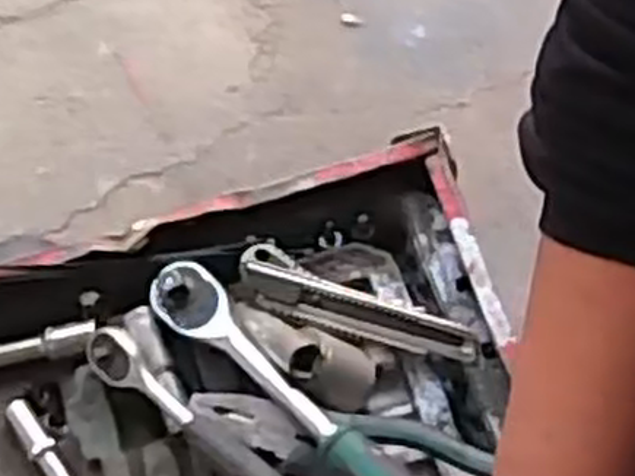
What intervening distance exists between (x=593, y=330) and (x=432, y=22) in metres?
1.337

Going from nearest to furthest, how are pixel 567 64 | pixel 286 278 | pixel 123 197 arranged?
pixel 567 64 < pixel 286 278 < pixel 123 197

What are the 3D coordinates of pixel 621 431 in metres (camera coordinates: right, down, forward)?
(0.105, 0.067, 0.380)

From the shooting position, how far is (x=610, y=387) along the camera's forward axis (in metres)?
0.379

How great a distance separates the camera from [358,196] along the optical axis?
682 mm

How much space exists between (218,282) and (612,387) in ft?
1.080

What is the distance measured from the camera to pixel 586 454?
38.3 cm

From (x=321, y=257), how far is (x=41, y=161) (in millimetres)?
987

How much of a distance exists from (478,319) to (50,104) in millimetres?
1118

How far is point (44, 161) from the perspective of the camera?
1.581 meters

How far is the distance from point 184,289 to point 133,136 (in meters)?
0.980

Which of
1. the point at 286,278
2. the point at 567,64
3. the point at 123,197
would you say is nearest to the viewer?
the point at 567,64

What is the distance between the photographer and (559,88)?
36.9cm

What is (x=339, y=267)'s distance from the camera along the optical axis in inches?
26.89

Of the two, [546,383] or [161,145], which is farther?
[161,145]

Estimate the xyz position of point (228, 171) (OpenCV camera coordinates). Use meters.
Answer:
(-0.128, -0.096, 1.579)

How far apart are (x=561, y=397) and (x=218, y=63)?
1.323 meters

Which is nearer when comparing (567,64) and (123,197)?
(567,64)

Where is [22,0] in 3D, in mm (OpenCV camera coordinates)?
(-466, -375, 1722)

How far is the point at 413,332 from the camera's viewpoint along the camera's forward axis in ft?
2.114

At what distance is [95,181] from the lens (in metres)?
1.582

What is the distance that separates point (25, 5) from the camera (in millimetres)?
1717

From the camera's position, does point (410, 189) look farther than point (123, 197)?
No
